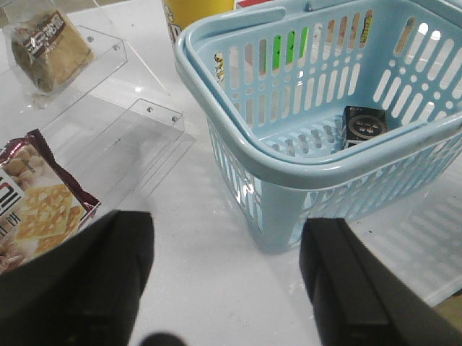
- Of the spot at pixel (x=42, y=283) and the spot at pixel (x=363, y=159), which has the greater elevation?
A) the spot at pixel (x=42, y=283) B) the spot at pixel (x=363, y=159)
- A
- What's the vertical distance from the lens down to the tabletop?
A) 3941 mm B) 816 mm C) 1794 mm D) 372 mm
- D
